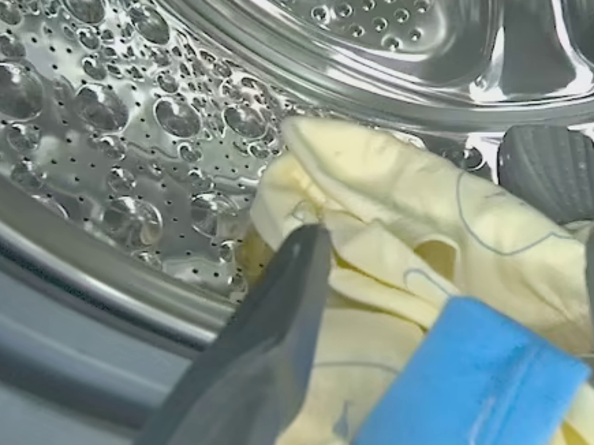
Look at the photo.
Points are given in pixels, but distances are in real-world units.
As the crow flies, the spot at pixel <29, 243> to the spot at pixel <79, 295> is 20 millimeters.
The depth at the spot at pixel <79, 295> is 214 millimeters.
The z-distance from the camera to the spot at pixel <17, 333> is 198 millimeters.
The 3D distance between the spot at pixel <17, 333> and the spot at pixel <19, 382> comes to 13 millimeters.
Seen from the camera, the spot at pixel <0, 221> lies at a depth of 209 millimeters.
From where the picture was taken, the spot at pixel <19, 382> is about 192 millimeters away.
